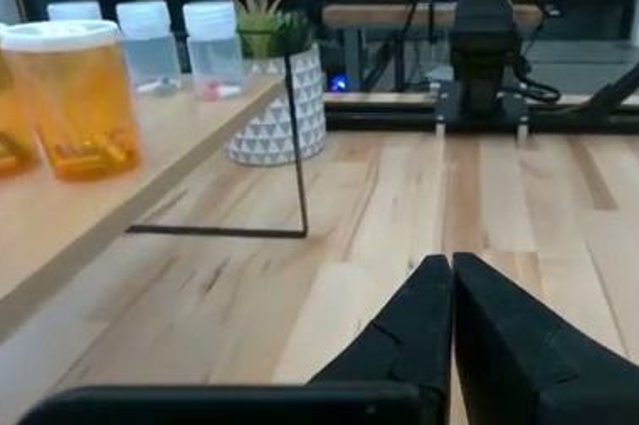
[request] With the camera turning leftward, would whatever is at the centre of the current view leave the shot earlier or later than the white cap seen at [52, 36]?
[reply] earlier
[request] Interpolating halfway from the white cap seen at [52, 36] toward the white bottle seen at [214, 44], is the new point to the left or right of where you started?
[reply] right
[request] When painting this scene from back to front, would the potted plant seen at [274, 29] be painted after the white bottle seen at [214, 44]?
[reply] no
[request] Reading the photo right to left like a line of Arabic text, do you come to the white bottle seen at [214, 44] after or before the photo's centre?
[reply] after
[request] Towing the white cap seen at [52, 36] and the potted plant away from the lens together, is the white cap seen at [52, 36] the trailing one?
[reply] yes
